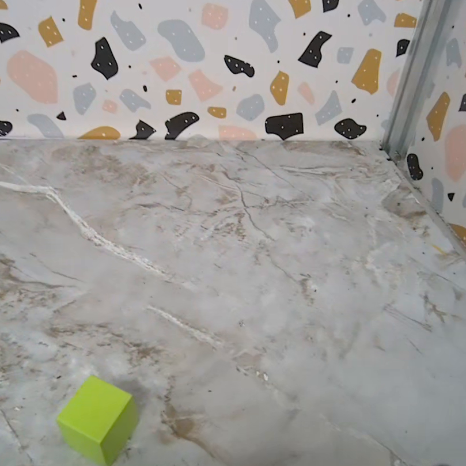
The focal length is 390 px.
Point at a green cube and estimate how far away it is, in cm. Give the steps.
Position in the image: (98, 420)
Endpoints: (68, 402), (128, 437)
Span in the image = sqrt((128 - 68)**2 + (437 - 402)**2) = 69 px
Physical span ~ 3.8 cm
Distance from the camera = focal length * physical span / span in the image = 390 * 3.8 / 69 = 21.5 cm
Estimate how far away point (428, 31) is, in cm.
48.3
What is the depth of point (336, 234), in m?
0.388
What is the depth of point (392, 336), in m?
0.300
